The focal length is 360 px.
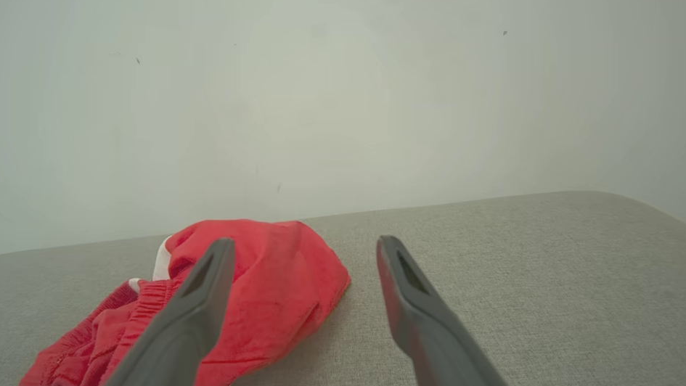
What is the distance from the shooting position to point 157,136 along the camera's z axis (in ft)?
2.06

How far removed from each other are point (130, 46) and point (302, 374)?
23.62 inches

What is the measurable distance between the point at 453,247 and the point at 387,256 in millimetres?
287

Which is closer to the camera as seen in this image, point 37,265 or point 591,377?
point 591,377

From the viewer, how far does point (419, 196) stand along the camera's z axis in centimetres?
65.5

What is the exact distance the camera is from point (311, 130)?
625 mm

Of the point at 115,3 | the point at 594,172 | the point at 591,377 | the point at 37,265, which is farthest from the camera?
the point at 594,172

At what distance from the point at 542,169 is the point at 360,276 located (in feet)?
1.50

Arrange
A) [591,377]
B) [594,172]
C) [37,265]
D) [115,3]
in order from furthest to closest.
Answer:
[594,172]
[115,3]
[37,265]
[591,377]

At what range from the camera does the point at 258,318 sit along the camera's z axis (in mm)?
182

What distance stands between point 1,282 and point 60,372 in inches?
13.97

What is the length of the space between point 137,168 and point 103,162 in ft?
0.22

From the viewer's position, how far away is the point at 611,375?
0.701 ft

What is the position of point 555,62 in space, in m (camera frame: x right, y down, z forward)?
(0.325, -0.198, 0.589)

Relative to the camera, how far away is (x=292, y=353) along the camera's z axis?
25.1 centimetres

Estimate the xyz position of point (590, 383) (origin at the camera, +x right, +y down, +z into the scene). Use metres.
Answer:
(0.152, 0.116, 0.210)

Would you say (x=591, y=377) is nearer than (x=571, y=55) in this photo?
Yes

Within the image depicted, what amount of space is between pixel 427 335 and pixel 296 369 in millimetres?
192

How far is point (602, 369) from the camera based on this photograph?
21.8 cm

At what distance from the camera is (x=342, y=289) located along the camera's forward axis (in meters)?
0.30

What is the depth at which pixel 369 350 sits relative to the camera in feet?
0.82

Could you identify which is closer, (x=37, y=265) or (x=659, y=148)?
(x=37, y=265)

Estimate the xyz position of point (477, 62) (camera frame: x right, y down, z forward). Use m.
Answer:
(0.207, -0.200, 0.592)
